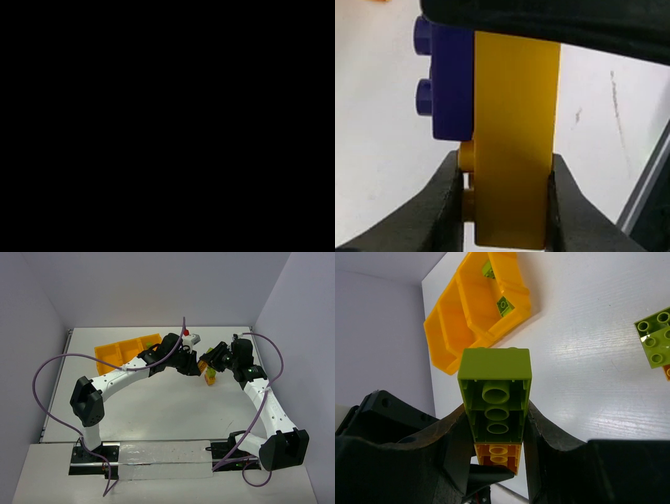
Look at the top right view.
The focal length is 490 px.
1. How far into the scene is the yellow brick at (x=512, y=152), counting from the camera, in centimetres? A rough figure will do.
12 cm
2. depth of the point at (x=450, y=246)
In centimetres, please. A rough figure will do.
11 cm
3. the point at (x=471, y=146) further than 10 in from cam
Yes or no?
No
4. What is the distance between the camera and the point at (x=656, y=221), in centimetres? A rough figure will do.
44 cm
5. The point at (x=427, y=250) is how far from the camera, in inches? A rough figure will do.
3 in
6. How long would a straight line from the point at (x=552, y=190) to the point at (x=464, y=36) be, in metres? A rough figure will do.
0.04 m
